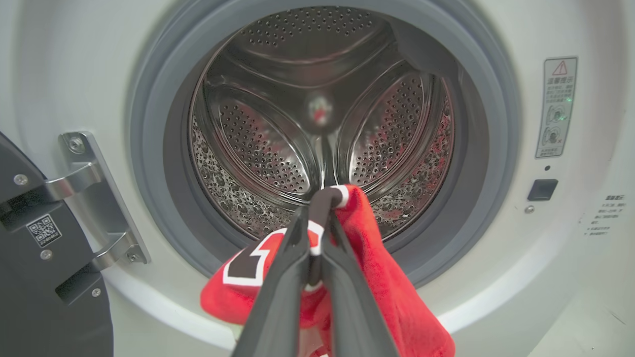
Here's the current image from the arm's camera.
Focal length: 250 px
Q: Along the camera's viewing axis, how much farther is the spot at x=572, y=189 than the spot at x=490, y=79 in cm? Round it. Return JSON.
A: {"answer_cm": 3}
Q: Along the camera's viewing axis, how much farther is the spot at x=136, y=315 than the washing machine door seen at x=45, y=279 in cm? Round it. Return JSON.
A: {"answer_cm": 9}
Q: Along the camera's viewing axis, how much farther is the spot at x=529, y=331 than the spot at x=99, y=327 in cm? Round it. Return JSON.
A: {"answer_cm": 7}
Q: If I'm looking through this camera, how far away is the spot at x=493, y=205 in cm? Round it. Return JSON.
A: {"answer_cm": 21}
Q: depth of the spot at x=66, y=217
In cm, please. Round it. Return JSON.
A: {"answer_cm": 18}
